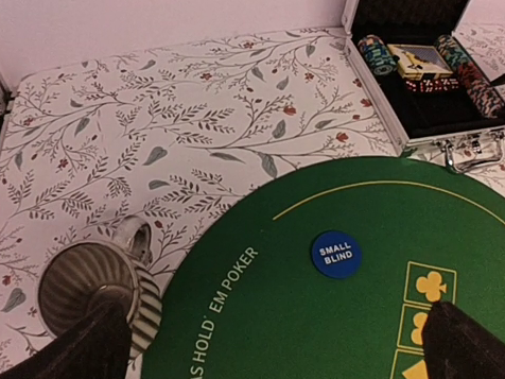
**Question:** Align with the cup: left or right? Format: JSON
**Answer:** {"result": "left"}

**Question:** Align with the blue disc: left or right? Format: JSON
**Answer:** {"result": "right"}

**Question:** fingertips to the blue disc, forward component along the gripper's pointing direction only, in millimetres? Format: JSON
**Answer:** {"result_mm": 195}

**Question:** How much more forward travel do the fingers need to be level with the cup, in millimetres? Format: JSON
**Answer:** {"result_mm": 131}

